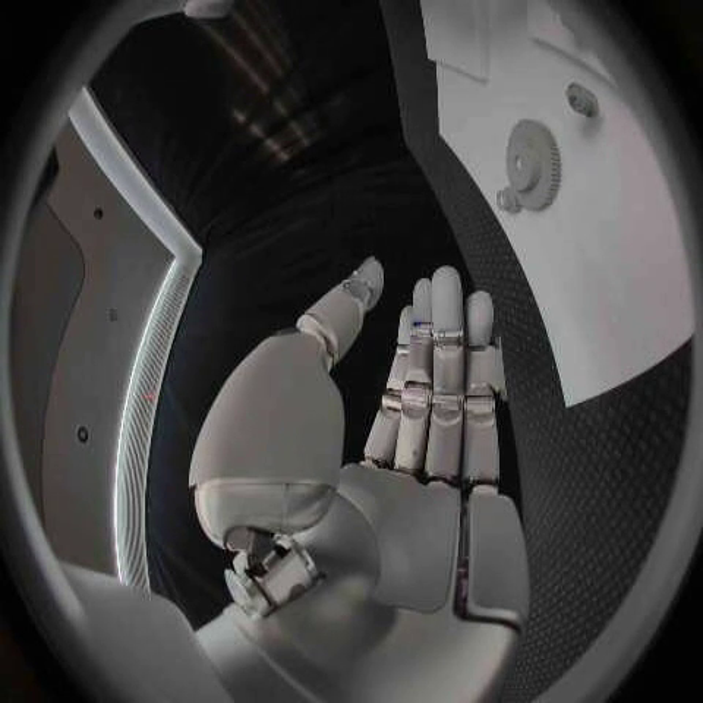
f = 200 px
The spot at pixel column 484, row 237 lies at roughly 8.2 inches from the camera.
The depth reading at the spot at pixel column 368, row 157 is 37.8 inches.
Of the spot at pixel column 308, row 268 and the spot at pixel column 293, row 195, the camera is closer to the spot at pixel column 308, row 268.
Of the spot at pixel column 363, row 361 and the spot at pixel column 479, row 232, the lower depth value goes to the spot at pixel column 479, row 232.
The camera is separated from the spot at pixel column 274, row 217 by 44.3 inches.
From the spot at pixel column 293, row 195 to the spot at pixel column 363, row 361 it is 42.2 inches.
